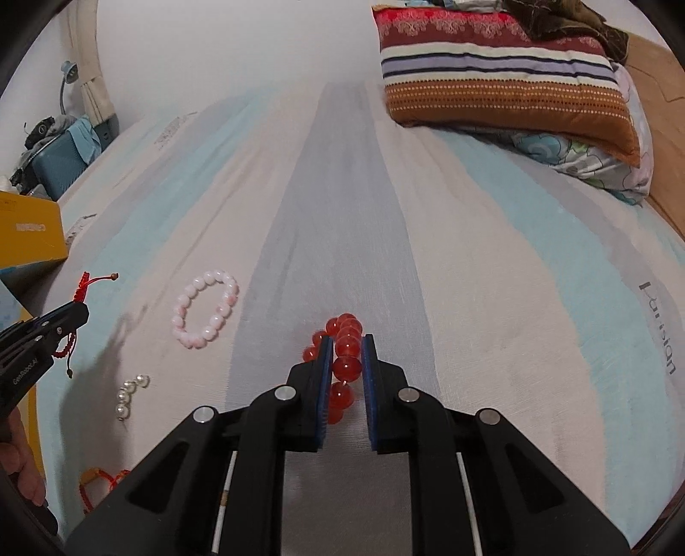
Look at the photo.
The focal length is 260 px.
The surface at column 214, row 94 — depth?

781 millimeters, roughly.

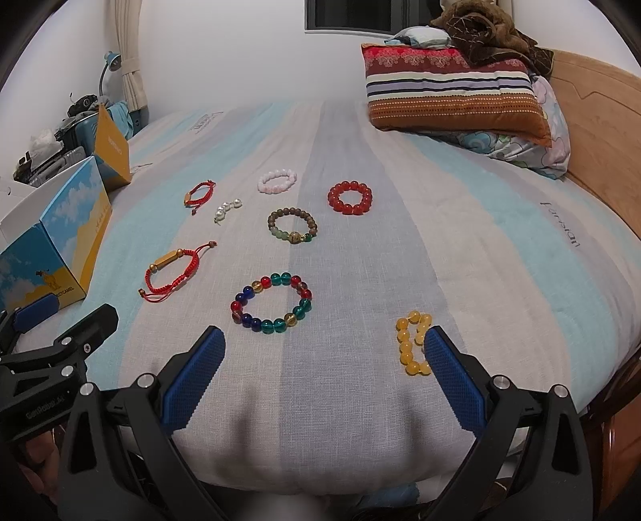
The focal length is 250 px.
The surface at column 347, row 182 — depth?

357 millimeters, roughly.

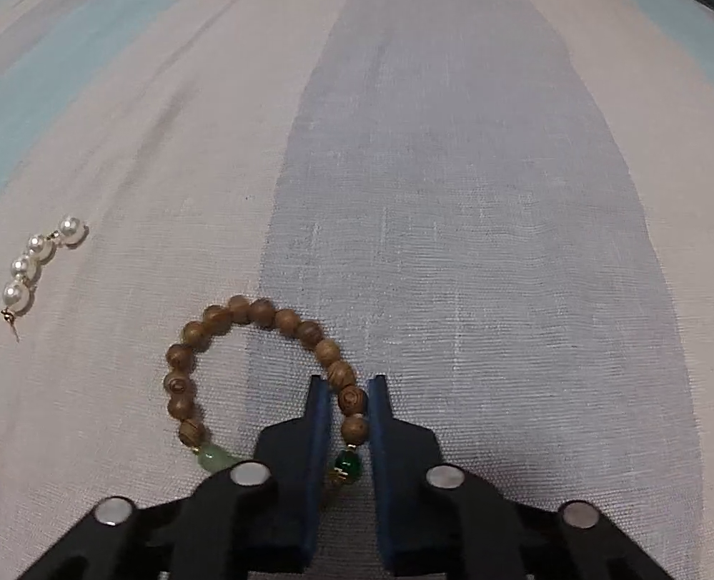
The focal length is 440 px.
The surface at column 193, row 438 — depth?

109 millimeters, roughly.

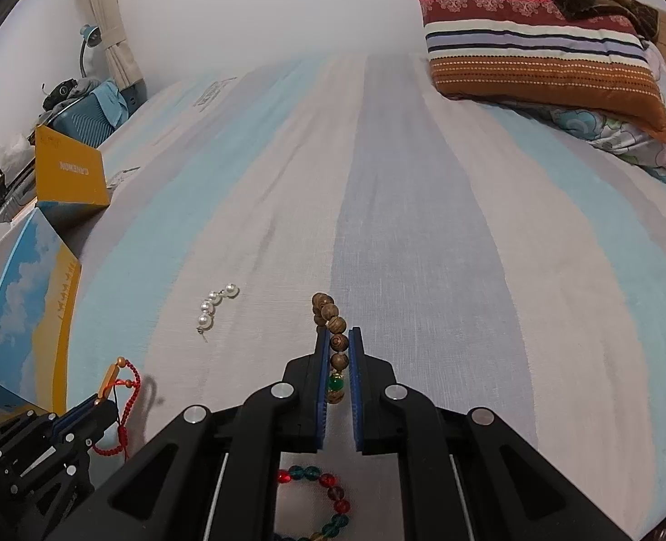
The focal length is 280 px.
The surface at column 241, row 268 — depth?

241 millimeters, roughly.

